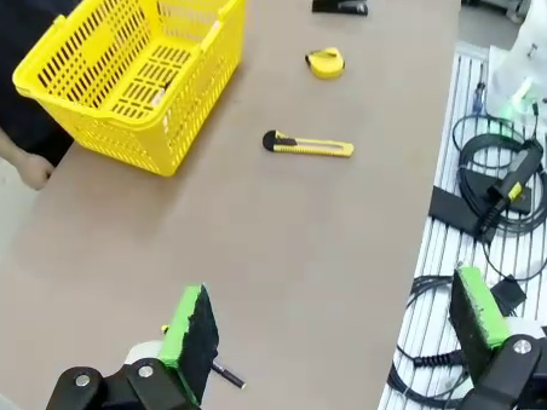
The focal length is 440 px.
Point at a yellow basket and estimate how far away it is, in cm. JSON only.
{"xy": [132, 70], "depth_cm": 76.8}
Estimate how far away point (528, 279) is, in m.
0.724
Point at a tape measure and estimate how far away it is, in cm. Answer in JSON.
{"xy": [326, 62], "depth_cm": 78.2}
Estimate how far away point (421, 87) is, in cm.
78.8
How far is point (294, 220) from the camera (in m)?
0.633
